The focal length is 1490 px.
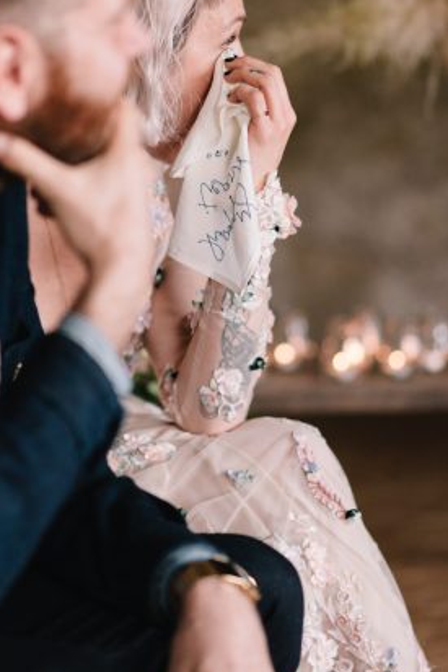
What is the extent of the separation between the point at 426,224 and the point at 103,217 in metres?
6.19

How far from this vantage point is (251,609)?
1.51 m

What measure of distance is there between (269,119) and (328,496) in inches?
25.3

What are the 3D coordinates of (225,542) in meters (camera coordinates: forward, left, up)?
(1.73, 0.00, -0.24)

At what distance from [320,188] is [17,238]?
6.01 meters

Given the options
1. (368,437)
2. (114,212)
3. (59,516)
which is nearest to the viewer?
(114,212)

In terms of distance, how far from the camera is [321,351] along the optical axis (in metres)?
7.48

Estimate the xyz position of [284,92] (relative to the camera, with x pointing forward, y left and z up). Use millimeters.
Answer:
(2515, -103, 414)

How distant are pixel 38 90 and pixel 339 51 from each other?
603 cm

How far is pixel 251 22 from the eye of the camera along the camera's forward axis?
726 cm

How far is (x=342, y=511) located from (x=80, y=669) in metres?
1.03

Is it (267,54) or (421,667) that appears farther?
(267,54)

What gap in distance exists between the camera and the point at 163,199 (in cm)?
263

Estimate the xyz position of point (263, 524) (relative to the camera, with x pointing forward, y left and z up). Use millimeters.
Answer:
(2265, -59, -284)

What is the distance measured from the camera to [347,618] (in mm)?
2226

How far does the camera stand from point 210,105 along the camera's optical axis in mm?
2548

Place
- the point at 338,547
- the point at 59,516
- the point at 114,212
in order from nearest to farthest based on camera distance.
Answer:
the point at 114,212 → the point at 59,516 → the point at 338,547

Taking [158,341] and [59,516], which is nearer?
[59,516]

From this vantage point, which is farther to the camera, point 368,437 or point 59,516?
point 368,437

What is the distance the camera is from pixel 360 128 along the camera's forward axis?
7.48m

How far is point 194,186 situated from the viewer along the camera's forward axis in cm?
247

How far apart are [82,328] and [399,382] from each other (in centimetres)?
536

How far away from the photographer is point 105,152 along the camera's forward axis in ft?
4.74
